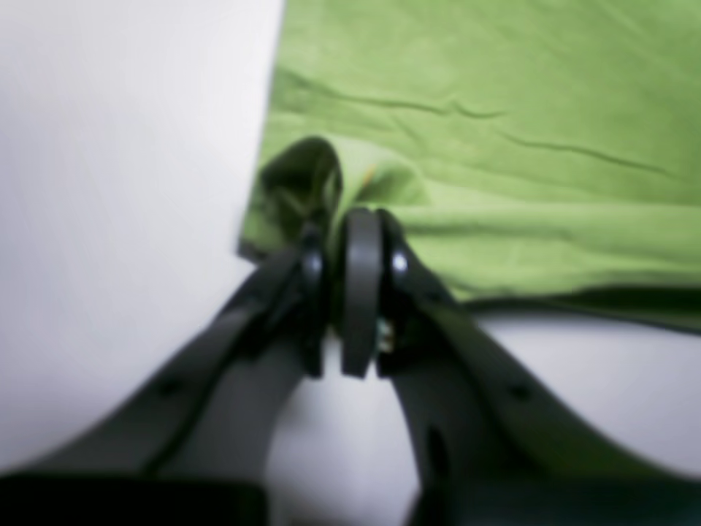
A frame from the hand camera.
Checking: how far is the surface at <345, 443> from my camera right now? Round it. 20 centimetres.
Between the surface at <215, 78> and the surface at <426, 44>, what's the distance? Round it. 10 centimetres.
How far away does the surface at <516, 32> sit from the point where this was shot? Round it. 20 centimetres.
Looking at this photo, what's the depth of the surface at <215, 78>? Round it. 19 centimetres.
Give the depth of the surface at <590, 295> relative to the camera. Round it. 20 centimetres.
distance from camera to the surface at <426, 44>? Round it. 19 centimetres.
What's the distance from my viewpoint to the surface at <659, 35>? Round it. 20 centimetres.
